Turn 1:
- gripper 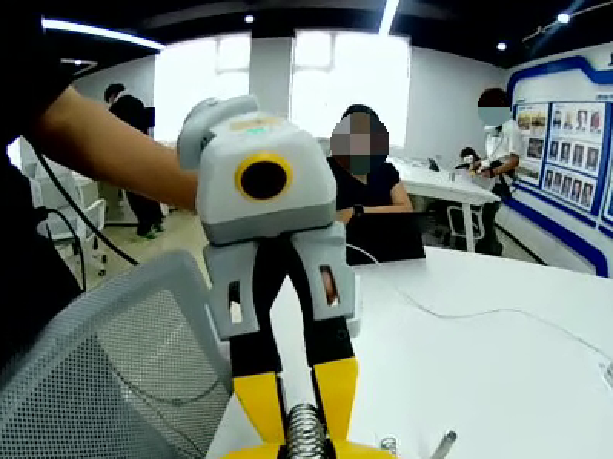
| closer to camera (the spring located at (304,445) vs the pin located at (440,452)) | The spring. |
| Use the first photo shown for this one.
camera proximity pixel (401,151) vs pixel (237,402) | Pixel (237,402). |
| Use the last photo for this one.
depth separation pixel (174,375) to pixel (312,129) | 4.30 metres. |
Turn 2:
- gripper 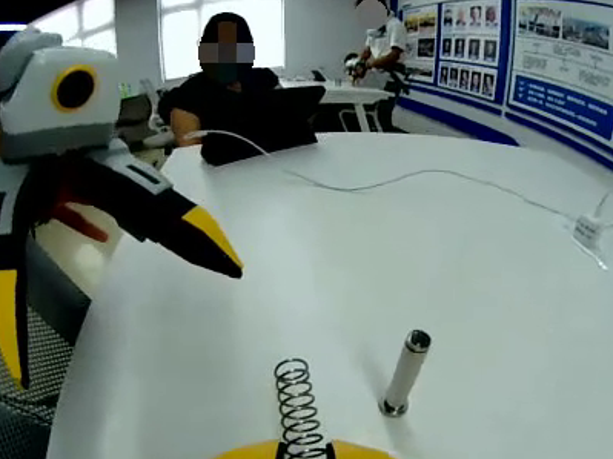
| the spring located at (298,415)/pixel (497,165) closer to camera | The spring located at (298,415). |
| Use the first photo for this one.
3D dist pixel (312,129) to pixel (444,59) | 2.27 metres. |
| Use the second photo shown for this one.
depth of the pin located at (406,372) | 0.13 metres. |
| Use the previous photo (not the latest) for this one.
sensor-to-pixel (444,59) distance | 3.97 metres. |
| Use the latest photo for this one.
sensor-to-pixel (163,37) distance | 3.57 metres. |
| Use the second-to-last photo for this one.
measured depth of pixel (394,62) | 4.13 metres. |
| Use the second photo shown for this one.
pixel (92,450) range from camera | 0.12 metres. |
